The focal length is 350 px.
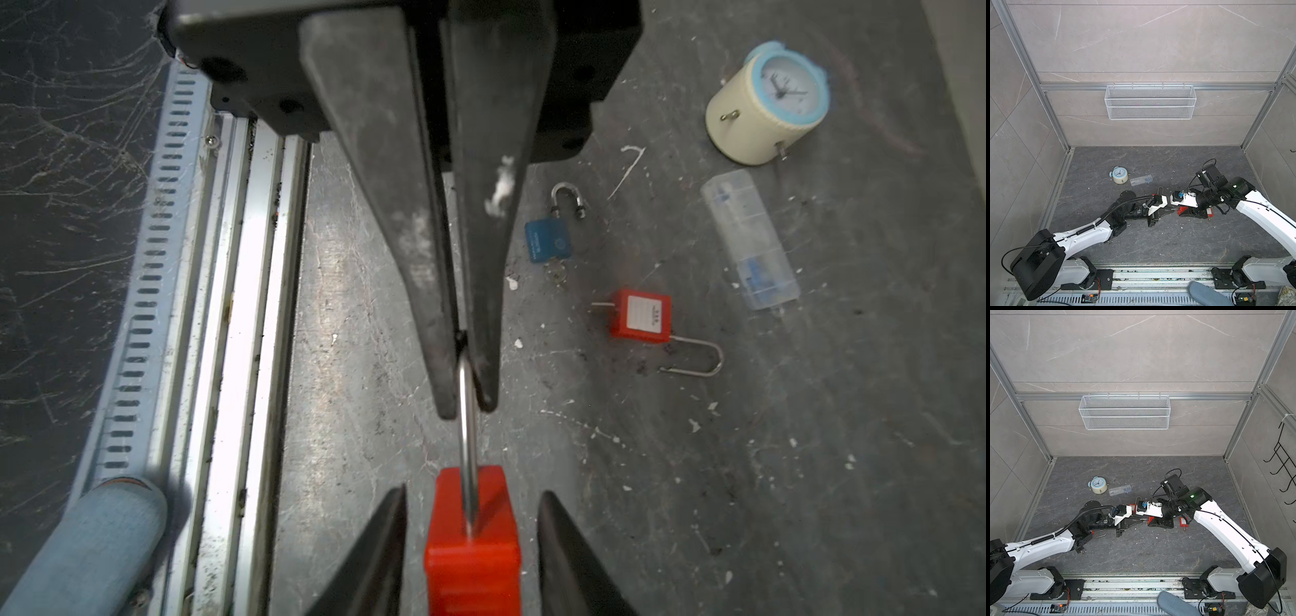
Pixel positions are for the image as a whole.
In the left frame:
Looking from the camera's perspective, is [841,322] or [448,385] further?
[841,322]

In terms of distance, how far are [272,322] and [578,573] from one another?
1.005 feet

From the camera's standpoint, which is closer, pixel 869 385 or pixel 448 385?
pixel 448 385

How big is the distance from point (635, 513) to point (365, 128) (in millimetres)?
334

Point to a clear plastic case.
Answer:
(749,244)

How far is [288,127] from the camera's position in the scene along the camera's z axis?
3.68 inches

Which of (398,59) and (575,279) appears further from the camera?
(575,279)

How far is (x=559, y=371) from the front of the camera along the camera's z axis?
308mm

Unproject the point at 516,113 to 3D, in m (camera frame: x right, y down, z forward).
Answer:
(0.009, -0.037, 0.072)

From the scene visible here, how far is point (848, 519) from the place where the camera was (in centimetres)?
29.8

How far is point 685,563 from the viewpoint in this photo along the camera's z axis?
0.931ft

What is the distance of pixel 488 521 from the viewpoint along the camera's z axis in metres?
0.081

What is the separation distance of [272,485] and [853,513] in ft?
1.620

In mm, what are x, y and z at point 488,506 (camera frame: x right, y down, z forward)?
(4, 46, 85)

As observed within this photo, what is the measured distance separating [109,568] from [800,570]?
0.521 metres

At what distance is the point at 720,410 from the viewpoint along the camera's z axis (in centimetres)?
31.0

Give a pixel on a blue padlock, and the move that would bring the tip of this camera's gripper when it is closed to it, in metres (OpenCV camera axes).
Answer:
[550, 241], offset (0.073, -0.105, 0.221)

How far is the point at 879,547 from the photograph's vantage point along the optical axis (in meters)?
0.295

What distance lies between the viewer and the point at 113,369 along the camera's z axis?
0.284m
